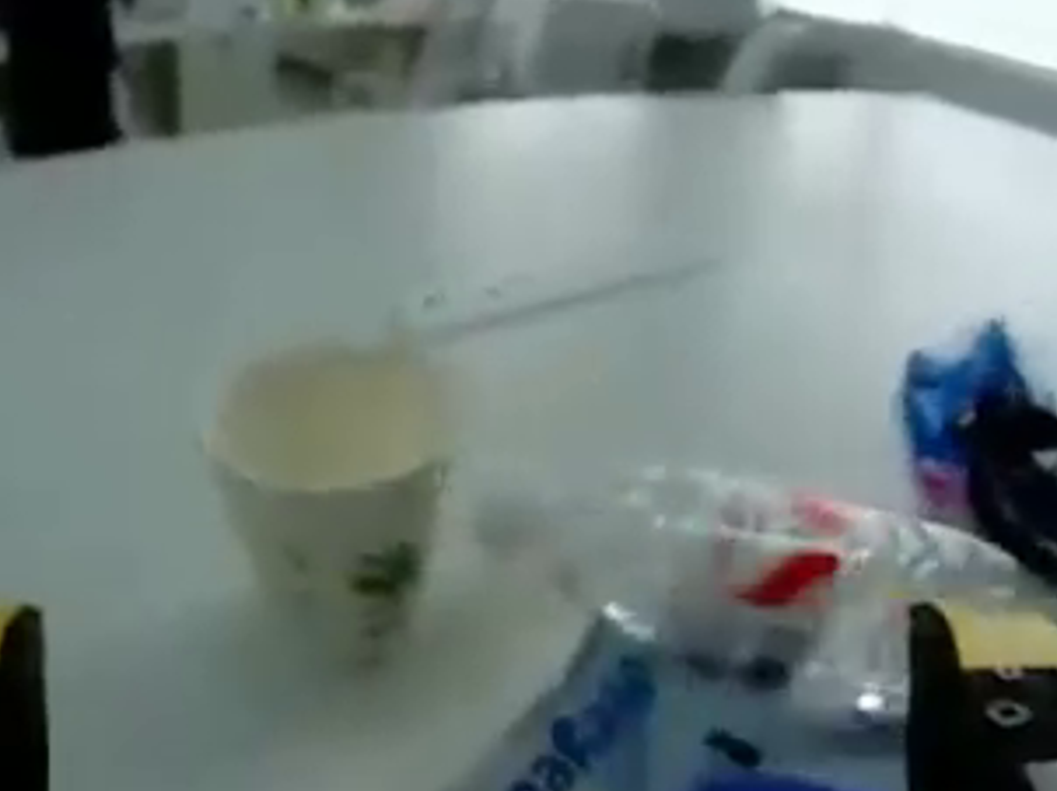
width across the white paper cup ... 0.055 meters
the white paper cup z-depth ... 0.201 meters
